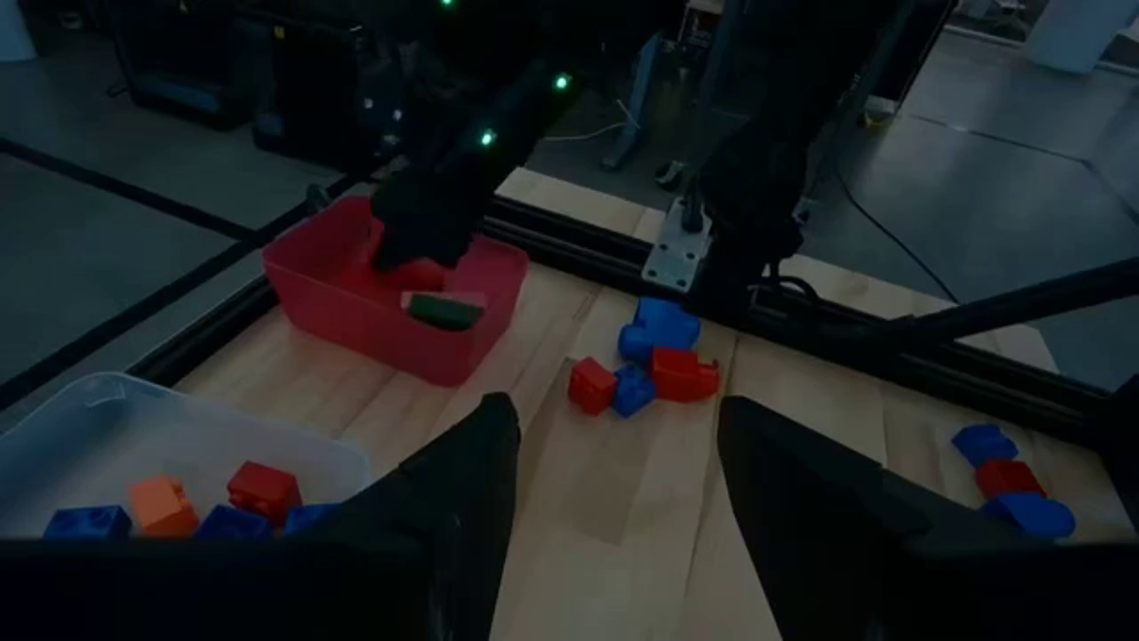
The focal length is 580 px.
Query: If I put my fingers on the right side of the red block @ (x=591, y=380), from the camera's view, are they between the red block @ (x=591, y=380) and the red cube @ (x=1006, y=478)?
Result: yes
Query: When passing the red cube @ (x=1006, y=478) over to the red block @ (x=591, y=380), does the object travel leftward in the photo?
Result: yes
